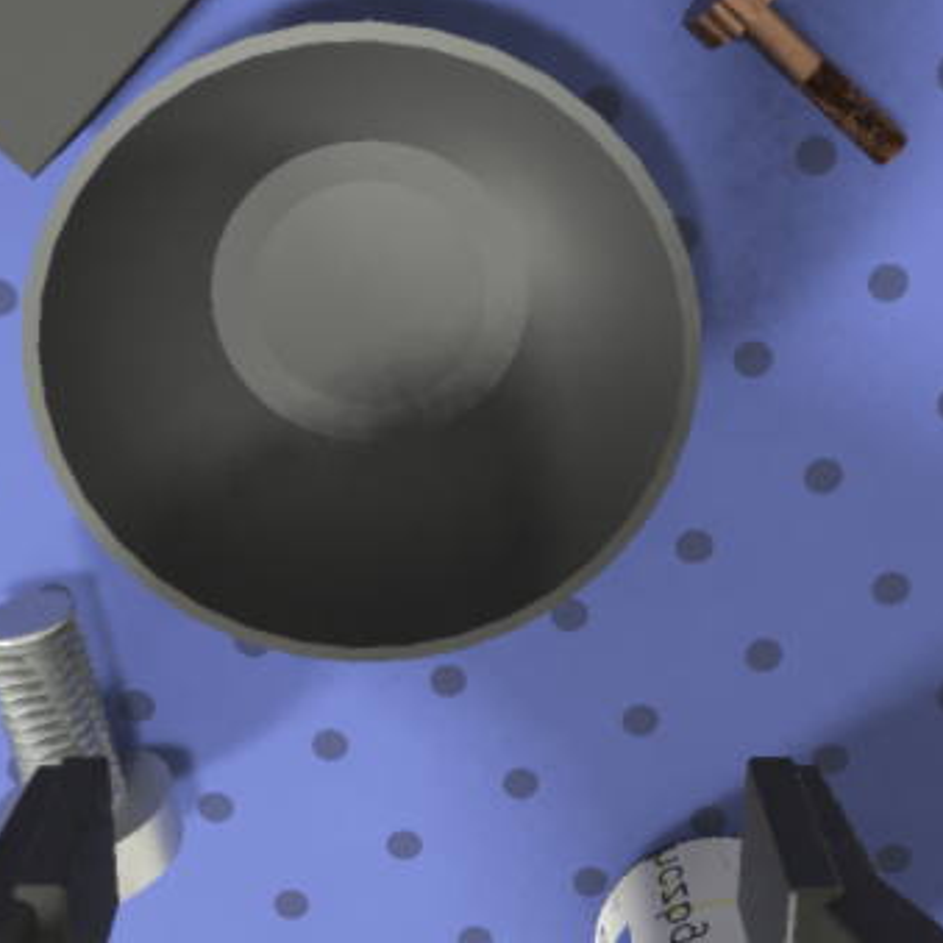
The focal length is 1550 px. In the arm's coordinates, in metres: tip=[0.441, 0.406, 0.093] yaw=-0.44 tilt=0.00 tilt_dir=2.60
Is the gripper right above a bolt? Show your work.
Bolt: pixel (73, 724)
Where the gripper would land: (430, 416)
Offset right in the image ≈ -0.070 m
Offset up in the image ≈ -0.057 m
Image right, in the arm's axes = (cos(yaw), sin(yaw)) = (cos(-0.44), sin(-0.44)) = (0.905, -0.426)
Image up, in the arm's axes = (-sin(yaw), cos(yaw)) = (0.426, 0.905)
Move = offset right × image right + offset up × image up = -0.070 × (0.905, -0.426) + (-0.057) × (0.426, 0.905) = (-0.088, -0.022) m
New position = tip + move = (0.441, 0.406) + (-0.088, -0.022) = (0.353, 0.384) m
Length of the move = √((-0.088)² + (-0.022)²) = 0.091 m
Lined up (within 0.02 m)? 0.091 ≥ 0.02, so no
